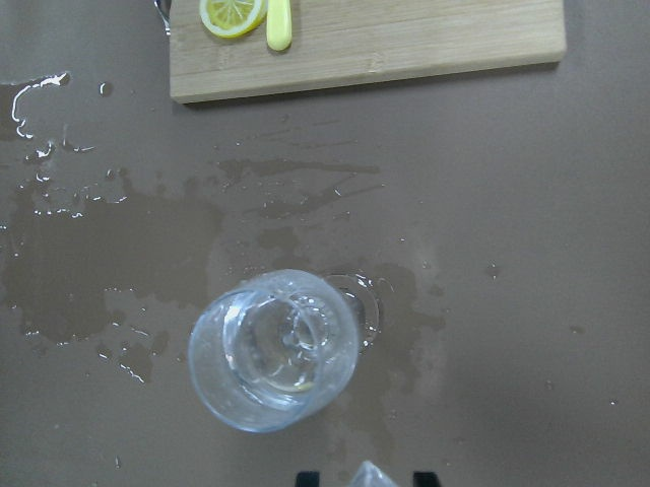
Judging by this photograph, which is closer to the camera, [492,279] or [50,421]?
[492,279]

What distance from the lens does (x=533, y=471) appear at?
0.35 m

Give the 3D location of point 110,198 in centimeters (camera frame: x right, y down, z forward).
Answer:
(-20.7, -4.2, 45.0)

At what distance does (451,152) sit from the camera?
381mm

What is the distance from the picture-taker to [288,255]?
0.41 m

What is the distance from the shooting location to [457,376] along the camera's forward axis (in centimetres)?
37.0

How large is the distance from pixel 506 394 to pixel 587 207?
156 millimetres

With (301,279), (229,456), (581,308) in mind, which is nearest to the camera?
(301,279)

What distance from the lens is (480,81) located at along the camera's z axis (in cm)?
37.9

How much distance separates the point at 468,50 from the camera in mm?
367

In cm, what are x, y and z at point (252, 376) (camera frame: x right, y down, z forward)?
(-3.6, 6.7, 23.2)

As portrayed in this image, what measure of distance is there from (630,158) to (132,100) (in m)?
0.43

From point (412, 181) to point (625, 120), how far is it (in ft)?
0.54

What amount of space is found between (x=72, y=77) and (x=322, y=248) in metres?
0.31

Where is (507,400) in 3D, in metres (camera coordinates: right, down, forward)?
(0.139, 0.122, 0.361)

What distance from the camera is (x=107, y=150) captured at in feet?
1.49

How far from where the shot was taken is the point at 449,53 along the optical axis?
370 millimetres

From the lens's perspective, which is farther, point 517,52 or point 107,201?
point 107,201

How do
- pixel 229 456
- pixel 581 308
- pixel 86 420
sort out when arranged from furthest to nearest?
pixel 86 420
pixel 229 456
pixel 581 308

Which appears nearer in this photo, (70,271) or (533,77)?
(533,77)

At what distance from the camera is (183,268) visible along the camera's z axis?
428 mm

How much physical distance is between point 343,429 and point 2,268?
37.5cm

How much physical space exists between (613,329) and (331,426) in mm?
231
